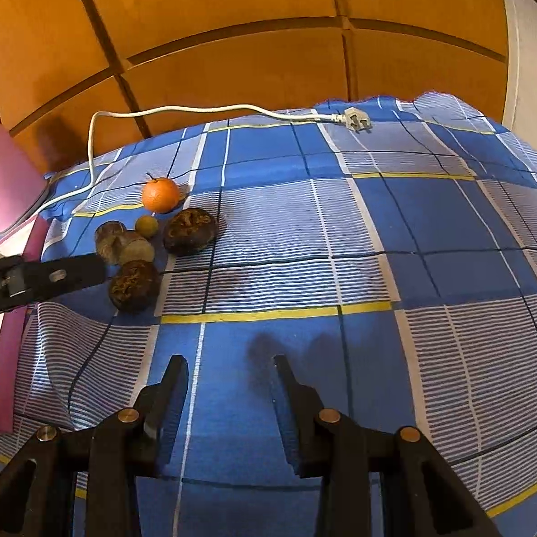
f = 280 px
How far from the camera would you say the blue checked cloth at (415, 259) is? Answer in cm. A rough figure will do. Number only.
18
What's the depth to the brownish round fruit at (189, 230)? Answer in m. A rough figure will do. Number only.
0.22
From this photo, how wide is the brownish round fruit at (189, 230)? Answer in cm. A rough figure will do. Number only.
5
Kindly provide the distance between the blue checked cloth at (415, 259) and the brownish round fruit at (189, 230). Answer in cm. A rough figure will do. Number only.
18
